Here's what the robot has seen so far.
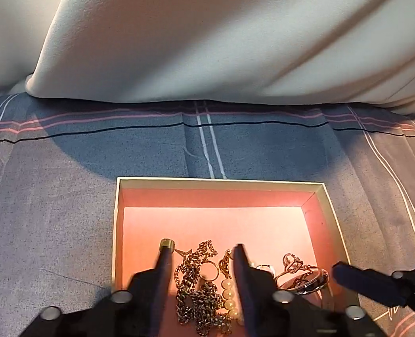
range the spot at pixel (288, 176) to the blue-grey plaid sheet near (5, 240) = 32.4 cm
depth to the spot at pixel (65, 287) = 16.2 cm
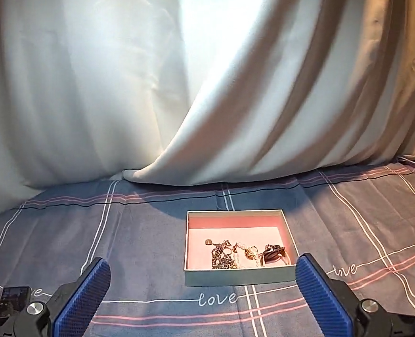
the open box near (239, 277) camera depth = 37.0 cm
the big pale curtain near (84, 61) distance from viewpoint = 38.7 cm
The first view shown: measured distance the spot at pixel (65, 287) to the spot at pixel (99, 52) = 19.0 cm
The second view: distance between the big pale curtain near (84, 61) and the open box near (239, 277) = 47.8 cm
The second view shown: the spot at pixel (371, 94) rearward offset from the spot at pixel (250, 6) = 21.6 cm
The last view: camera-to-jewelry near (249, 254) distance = 44.2 cm
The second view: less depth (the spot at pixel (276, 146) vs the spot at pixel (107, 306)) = The spot at pixel (107, 306)
